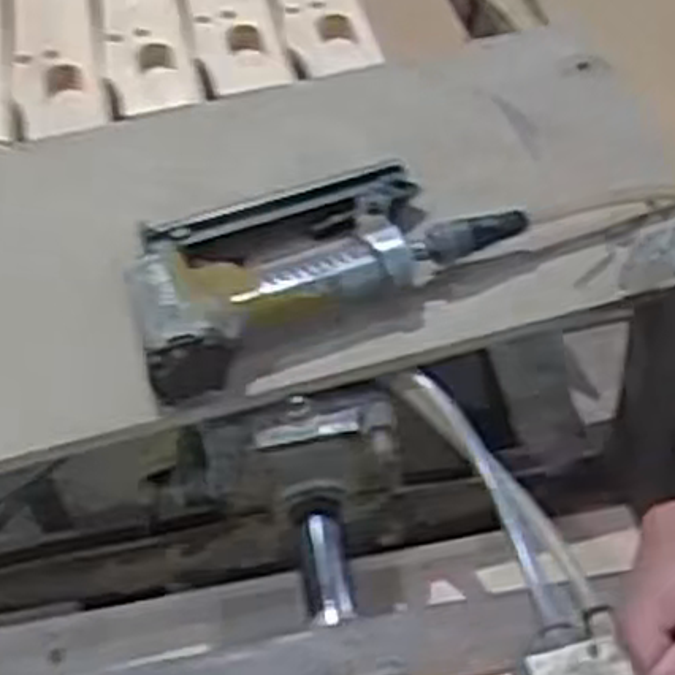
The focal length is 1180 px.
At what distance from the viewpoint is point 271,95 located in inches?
34.83

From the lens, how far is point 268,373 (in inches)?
27.13

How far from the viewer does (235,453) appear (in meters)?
0.702

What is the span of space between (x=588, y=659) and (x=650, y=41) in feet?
2.457

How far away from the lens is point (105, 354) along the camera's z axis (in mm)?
684

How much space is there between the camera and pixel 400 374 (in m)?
0.712

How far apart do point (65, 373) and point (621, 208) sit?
35.9cm

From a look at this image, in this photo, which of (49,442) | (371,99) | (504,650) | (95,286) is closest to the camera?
(504,650)

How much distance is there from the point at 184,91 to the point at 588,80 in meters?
0.322

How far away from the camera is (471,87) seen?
0.848m

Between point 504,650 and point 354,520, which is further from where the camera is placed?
point 354,520

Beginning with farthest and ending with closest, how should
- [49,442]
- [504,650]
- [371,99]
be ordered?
[371,99] > [49,442] > [504,650]

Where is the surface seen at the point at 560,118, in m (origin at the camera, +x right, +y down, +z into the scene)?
(0.158, -0.155, 0.820)

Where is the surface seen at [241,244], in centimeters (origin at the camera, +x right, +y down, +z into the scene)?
(-6.1, -5.9, 74.7)

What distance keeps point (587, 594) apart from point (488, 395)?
1.567 feet

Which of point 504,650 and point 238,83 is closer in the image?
point 504,650

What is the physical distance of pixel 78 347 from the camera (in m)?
0.698

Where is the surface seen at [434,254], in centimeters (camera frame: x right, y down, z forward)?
(6.0, -5.1, 71.9)

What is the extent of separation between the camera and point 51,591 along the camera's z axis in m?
0.761

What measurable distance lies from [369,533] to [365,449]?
0.236ft

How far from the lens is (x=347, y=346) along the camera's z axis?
0.696 metres

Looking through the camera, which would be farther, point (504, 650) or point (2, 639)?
point (2, 639)

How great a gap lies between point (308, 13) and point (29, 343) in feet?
1.315
